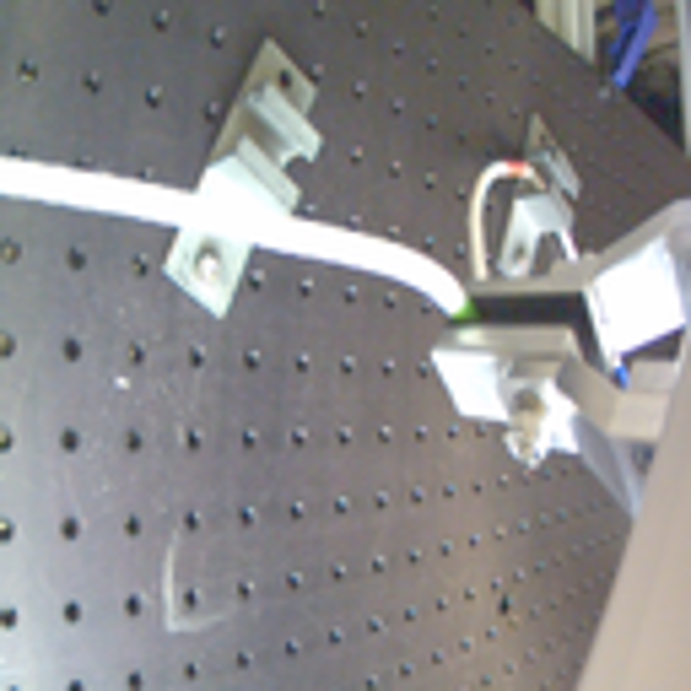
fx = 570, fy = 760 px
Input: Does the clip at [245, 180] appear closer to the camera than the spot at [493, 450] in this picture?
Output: yes
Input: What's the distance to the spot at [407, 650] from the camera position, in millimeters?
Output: 303 millimeters
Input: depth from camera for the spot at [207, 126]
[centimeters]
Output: 22.6 centimeters
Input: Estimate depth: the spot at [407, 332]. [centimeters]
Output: 29.6 centimeters
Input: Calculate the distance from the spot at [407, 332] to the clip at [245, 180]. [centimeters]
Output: 11.5 centimeters
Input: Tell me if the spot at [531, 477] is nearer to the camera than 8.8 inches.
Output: no
